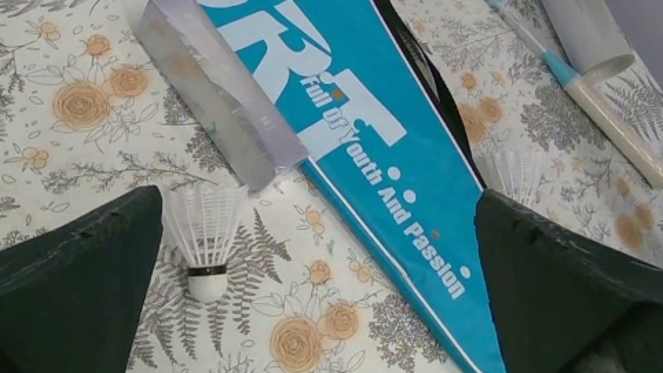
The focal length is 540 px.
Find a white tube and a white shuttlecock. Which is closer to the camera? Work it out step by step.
White tube: at (599, 51), depth ≈ 62.5 cm
White shuttlecock: at (201, 212), depth ≈ 35.2 cm
Compare the depths: 35.2 < 62.5
Closer to the camera: white shuttlecock
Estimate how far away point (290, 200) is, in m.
0.436
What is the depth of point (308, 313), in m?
0.400
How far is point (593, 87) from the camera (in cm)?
63.9
